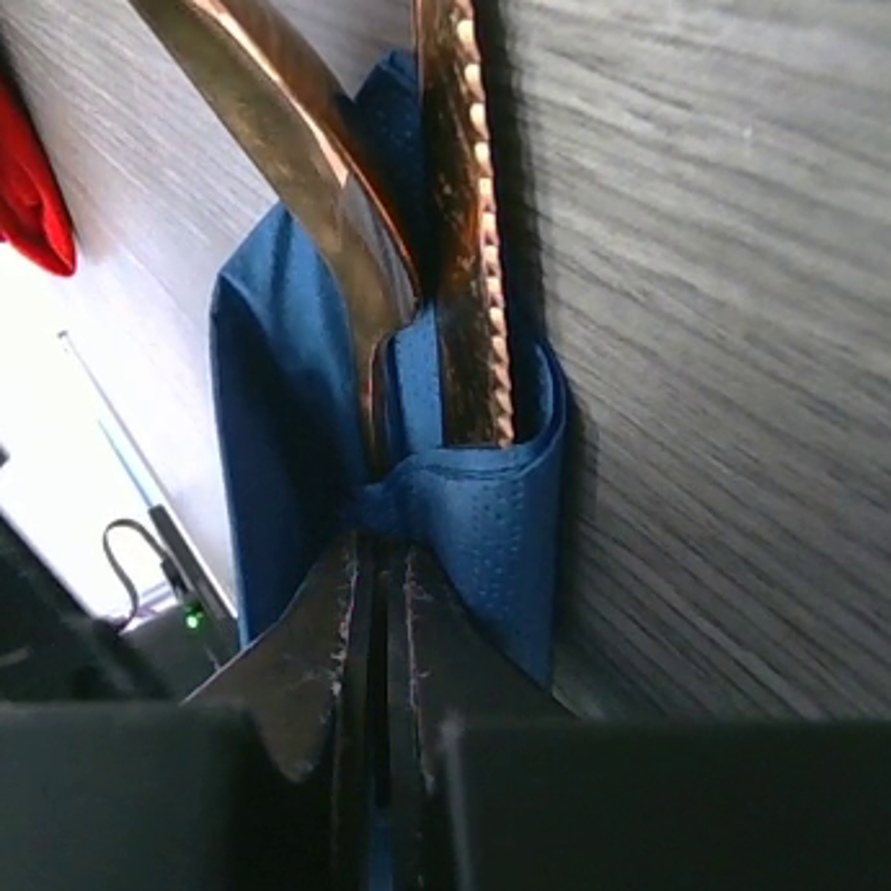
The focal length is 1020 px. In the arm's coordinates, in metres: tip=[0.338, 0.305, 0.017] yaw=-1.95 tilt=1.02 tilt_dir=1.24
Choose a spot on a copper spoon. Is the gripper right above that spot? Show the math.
Copper spoon: pixel (262, 78)
Spot straight below the gripper: (431, 539)
Offset right in the picture ~ -0.010 m
Offset up in the picture ~ 0.077 m
Picture right, in the arm's axes = (cos(yaw), sin(yaw)) = (cos(-1.95), sin(-1.95)) = (-0.370, -0.929)
Picture up, in the arm's axes = (-sin(yaw), cos(yaw)) = (0.929, -0.370)
Move = offset right * picture right + offset up * picture up = -0.010 * (-0.370, -0.929) + 0.077 * (0.929, -0.370) = (0.075, -0.019) m
Target = tip + move = (0.338, 0.305) + (0.075, -0.019) = (0.413, 0.286) m
Distance to move = sqrt(0.075**2 + (-0.019)**2) = 0.077 m
Lined up (within 0.02 m)? 0.077 >= 0.02, so no
